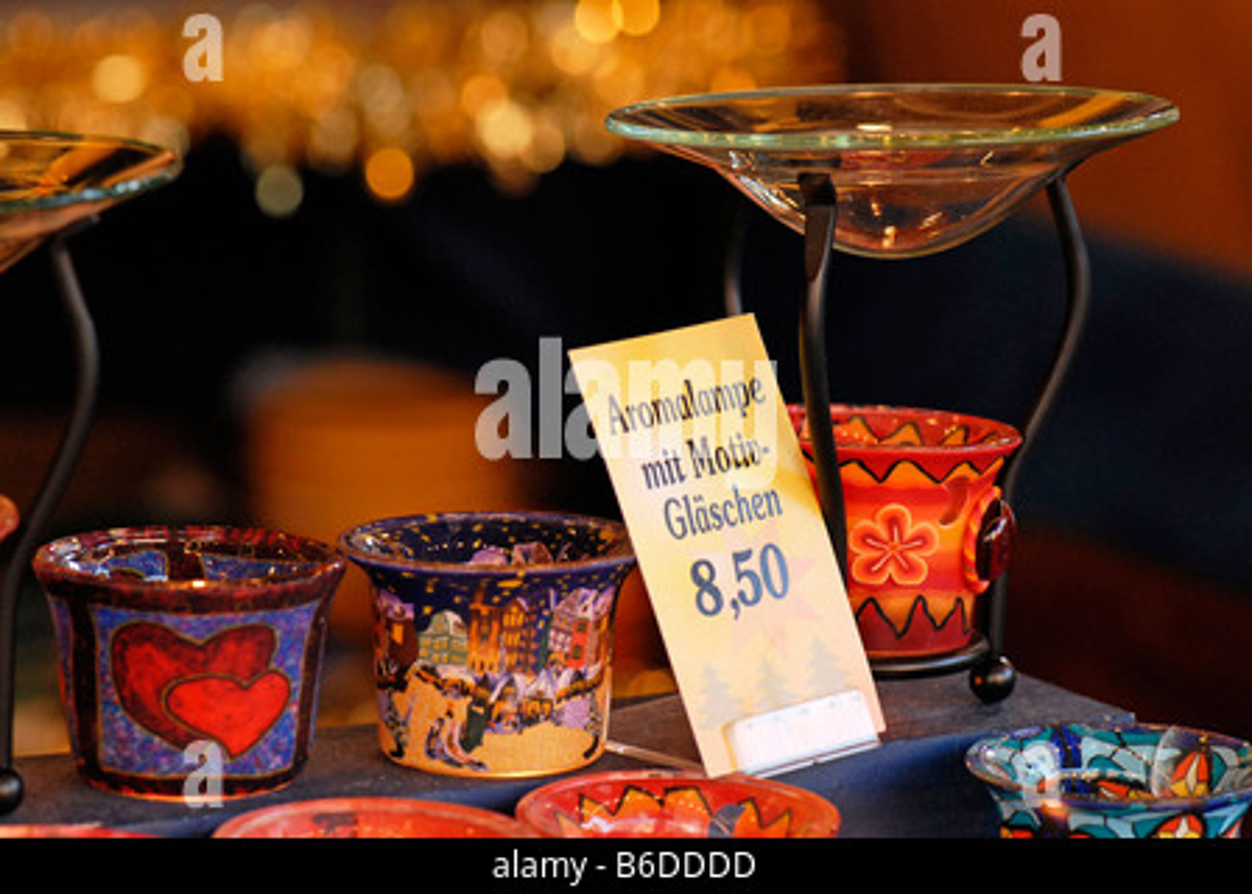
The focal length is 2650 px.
Edge to edge, the price sign spans 2 inches.
The longest visible dimension of the price sign is 5 inches.
The nearer to the camera, of the painted glass votive near (188, 655) and the orange ceramic lantern, is the painted glass votive.
The estimate for the length of the glass bowl near (898, 152) is 6 inches.
Based on the photo, the length of the ceramic bowl near (674, 808) is estimated at 3 inches.
Tip to tip, the orange ceramic lantern measures about 3 inches.
